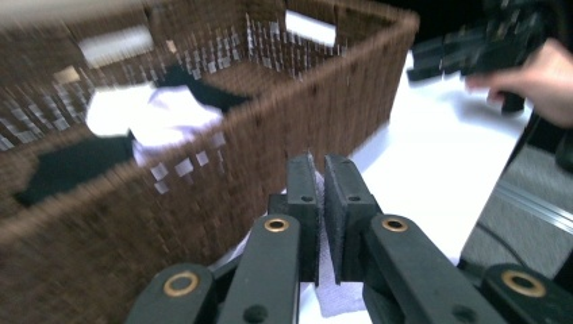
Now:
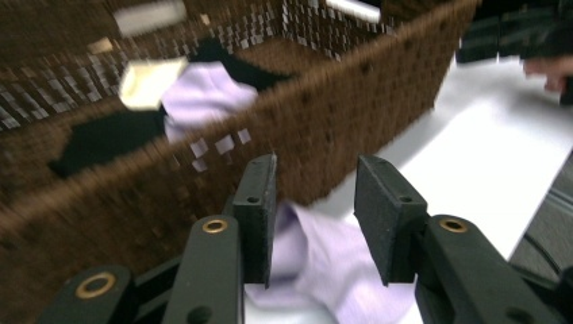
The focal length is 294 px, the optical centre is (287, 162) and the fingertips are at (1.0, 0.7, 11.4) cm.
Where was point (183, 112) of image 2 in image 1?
[150, 136]
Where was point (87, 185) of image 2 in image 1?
[51, 212]
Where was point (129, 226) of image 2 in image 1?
[94, 248]
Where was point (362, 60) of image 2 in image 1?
[310, 83]
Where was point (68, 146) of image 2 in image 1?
[34, 176]
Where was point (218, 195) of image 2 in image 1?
[181, 214]
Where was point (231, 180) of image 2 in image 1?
[194, 199]
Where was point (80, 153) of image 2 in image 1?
[46, 182]
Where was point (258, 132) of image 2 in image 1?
[216, 154]
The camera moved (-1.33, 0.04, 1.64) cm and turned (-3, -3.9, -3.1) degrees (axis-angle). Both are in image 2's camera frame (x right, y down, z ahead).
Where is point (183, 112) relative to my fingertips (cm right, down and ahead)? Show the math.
Match in image 1: (150, 136)
Lens distortion: small
Without the rotation = (150, 136) rotated by (3, 3.9, 3.1) degrees = (175, 115)
Parallax in x = 175 - 183 = -8 px, too small to triangulate
Depth ≈ 27.8 cm
Right of the camera = (x - centre x) · depth / focal length = (183 - 287) · 27.8 / 294 = -9.8 cm
Down from the camera = (y - centre y) · depth / focal length = (112 - 162) · 27.8 / 294 = -4.7 cm
Offset = (right, down, depth) - fingertips = (-9.8, -4.7, 27.8) - (1.0, 0.7, 11.4) = (-10.8, -5.4, 16.4) cm
Between the fingers? no
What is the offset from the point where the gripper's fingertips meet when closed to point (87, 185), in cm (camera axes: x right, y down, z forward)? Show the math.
Match in image 1: (51, 212)
Lens distortion: small
Without the rotation = (51, 212) rotated by (3, 3.9, 3.1) degrees = (82, 183)
Parallax in x = 82 - 87 = -5 px, too small to triangulate
Depth ≈ 10.3 cm
Right of the camera = (x - centre x) · depth / focal length = (87 - 287) · 10.3 / 294 = -7.0 cm
Down from the camera = (y - centre y) · depth / focal length = (185 - 162) · 10.3 / 294 = 0.8 cm
Offset = (right, down, depth) - fingertips = (-7.0, 0.8, 10.3) - (1.0, 0.7, 11.4) = (-8.0, 0.1, -1.1) cm
Between the fingers? no
